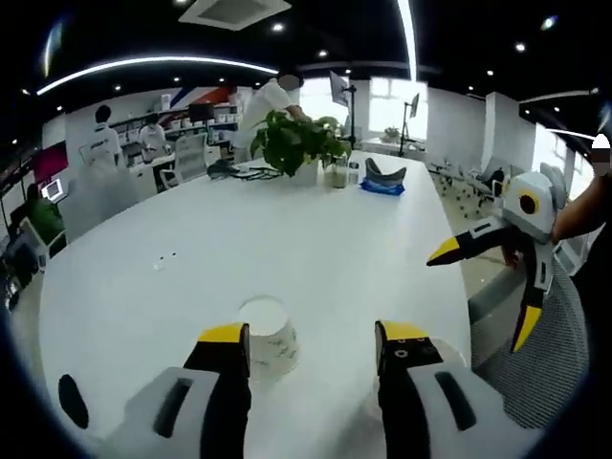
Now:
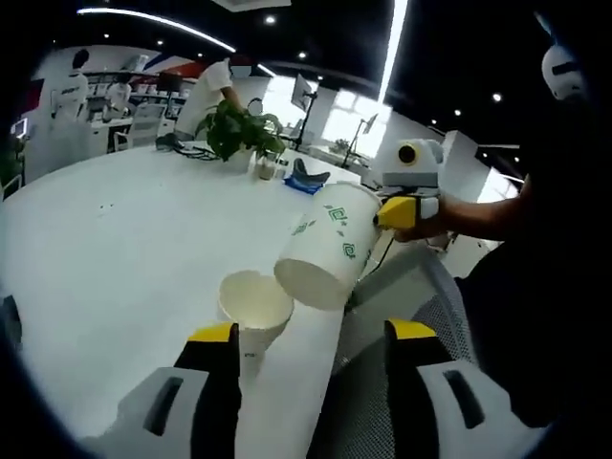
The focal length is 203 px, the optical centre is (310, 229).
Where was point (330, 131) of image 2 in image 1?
[375, 122]
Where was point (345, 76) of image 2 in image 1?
[371, 63]
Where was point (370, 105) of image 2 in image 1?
[405, 86]
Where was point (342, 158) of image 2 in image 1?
[398, 146]
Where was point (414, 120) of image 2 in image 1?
[451, 91]
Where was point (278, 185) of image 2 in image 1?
[355, 192]
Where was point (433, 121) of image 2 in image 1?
[470, 88]
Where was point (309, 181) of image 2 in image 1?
[386, 181]
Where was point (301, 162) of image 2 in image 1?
[372, 161]
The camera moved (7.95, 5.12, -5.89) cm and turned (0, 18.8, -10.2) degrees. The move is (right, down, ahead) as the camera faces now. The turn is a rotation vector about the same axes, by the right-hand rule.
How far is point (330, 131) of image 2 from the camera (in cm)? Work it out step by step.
In image 1: (375, 122)
Lens distortion: too large to triangulate
Estimated depth ≈ 530.2 cm
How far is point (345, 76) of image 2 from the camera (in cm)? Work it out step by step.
In image 1: (371, 63)
Lens distortion: too large to triangulate
Estimated depth ≈ 392.4 cm
